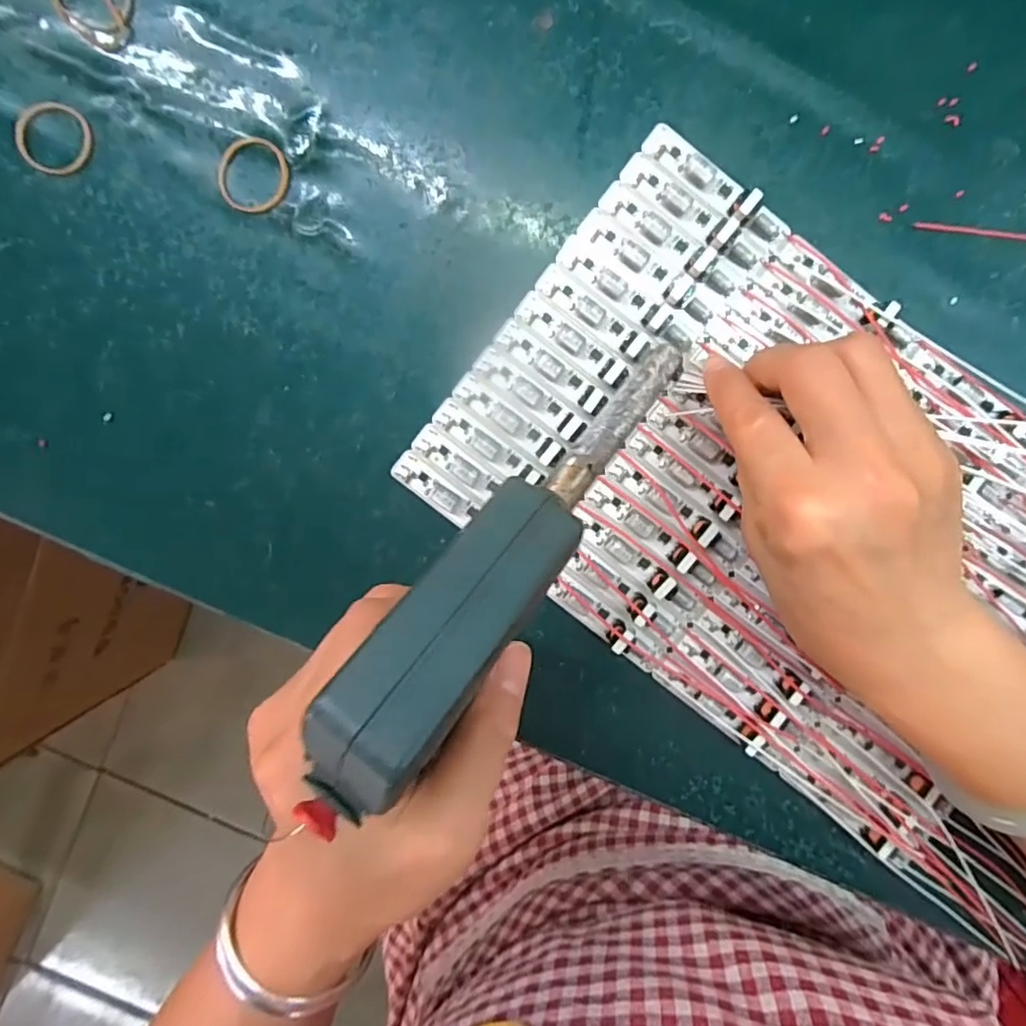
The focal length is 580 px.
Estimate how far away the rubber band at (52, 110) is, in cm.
24.8
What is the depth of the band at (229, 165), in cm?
25.0
